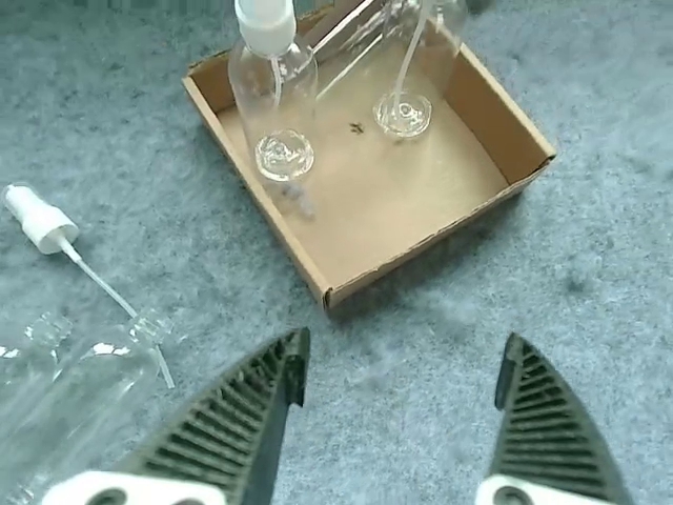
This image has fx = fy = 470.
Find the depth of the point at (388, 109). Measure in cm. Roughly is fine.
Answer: 31cm.
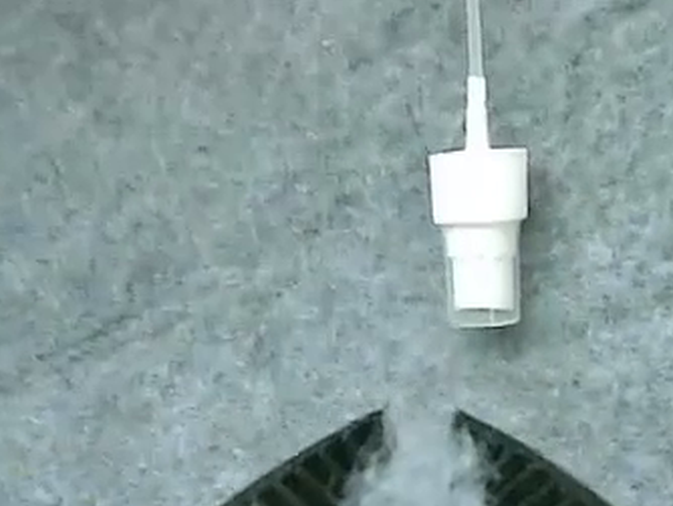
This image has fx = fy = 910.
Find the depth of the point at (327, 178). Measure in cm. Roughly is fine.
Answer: 24cm.
